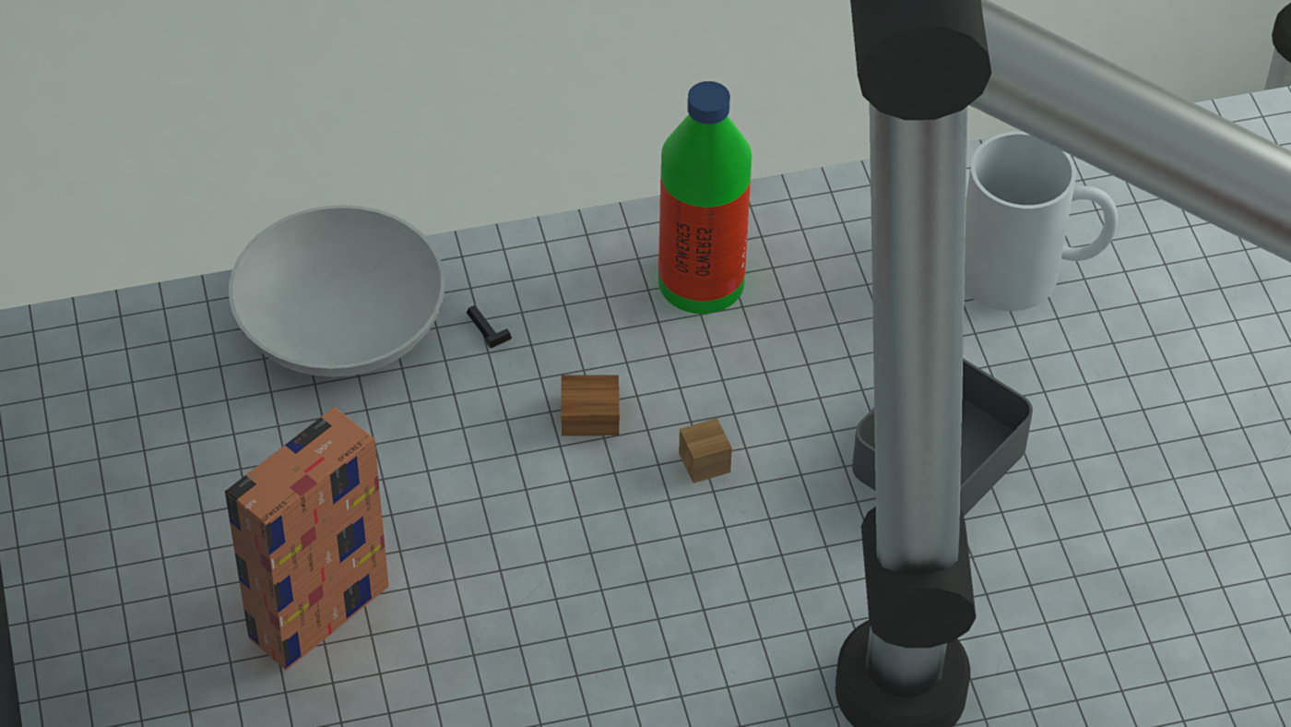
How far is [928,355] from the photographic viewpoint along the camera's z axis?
169.6 cm

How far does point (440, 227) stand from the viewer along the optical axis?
3.49 meters

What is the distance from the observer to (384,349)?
219.4 centimetres

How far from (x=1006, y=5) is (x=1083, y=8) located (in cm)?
9.7

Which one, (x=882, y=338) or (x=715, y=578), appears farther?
(x=715, y=578)

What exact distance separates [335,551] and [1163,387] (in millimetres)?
634

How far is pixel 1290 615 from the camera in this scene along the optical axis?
2060 millimetres

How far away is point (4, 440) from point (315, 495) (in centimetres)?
33.8

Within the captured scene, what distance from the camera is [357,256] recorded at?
224.5 cm

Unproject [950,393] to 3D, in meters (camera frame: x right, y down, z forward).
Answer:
(0.178, 0.018, 1.733)

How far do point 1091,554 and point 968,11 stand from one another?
0.69 metres

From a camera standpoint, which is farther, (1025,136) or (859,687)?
(1025,136)

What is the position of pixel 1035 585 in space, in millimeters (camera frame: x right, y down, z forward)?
(272, 155, 2074)

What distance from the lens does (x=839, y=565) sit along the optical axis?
6.834 ft

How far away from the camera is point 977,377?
2.15m

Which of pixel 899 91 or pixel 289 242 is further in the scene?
pixel 289 242

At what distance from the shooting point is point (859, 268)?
7.408ft
